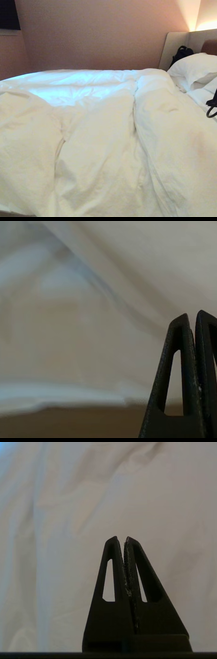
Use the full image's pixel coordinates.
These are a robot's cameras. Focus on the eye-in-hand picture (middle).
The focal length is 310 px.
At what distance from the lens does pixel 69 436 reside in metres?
0.732

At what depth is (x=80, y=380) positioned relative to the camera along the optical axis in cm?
55.3

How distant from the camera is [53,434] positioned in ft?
2.428

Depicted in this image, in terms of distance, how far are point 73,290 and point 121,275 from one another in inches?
4.91

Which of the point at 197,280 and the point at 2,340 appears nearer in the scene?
the point at 197,280

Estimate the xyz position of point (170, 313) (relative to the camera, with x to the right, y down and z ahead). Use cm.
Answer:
(6.8, -1.8, 32.6)

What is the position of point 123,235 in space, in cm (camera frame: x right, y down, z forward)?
(1.6, -9.4, 30.9)

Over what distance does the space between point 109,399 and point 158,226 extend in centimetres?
33.0

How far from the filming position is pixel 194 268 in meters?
0.284

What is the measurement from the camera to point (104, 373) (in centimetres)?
52.0

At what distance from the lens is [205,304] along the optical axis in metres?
0.279

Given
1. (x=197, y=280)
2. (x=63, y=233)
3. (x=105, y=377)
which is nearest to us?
(x=197, y=280)

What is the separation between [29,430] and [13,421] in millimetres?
44

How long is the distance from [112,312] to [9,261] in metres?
0.170

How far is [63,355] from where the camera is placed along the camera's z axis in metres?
0.532

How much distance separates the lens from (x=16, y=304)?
49.2 cm

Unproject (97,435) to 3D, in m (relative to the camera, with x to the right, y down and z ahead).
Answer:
(-0.024, 0.242, 0.701)

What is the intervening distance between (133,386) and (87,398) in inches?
3.76

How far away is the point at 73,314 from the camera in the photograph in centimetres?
47.2

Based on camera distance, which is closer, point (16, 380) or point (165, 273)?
point (165, 273)

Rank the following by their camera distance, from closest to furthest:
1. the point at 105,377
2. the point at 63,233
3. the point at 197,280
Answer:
the point at 197,280 < the point at 63,233 < the point at 105,377

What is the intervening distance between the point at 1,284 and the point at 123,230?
0.233 meters

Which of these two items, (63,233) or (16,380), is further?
(16,380)
